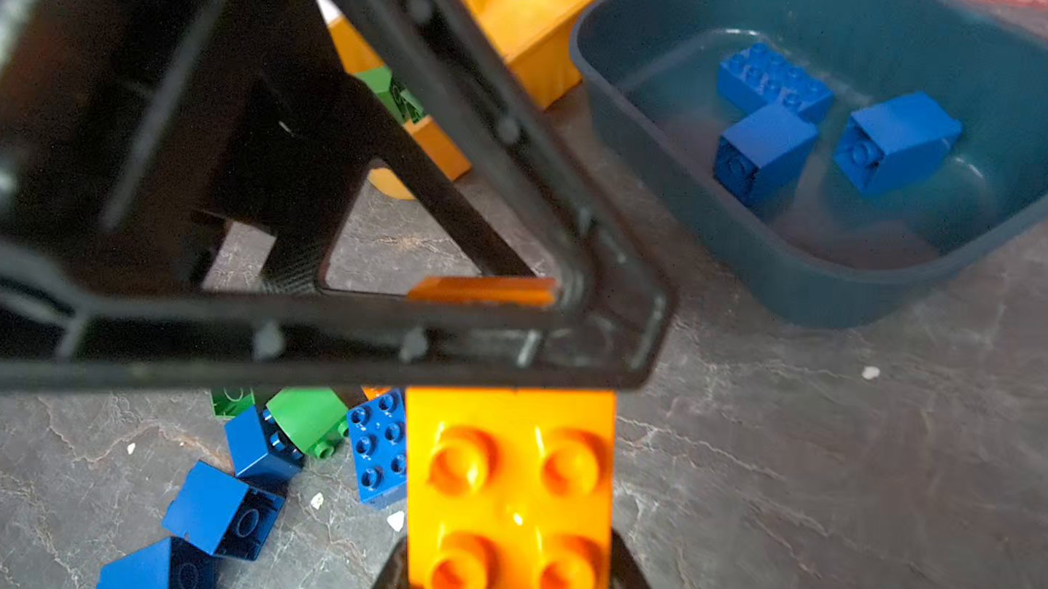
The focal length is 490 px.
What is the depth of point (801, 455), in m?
0.223
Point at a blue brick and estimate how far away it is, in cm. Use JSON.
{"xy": [222, 515], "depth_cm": 24.2}
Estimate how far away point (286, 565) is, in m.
0.253
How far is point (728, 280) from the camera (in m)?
0.275
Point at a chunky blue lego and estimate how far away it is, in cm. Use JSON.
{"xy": [158, 584], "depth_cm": 23.1}
